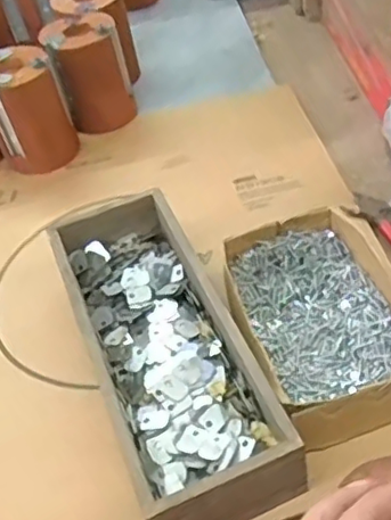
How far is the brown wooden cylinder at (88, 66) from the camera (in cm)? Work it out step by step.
Edge pixels: (69, 15), (115, 130)
True size ≈ 13.4 cm
Apparent size = √((115 - 69)² + (130 - 15)²) = 124 px
Focal length ≈ 660 px
Distance = focal length × true size / apparent size = 660 × 13.4 / 124 = 71.3 cm
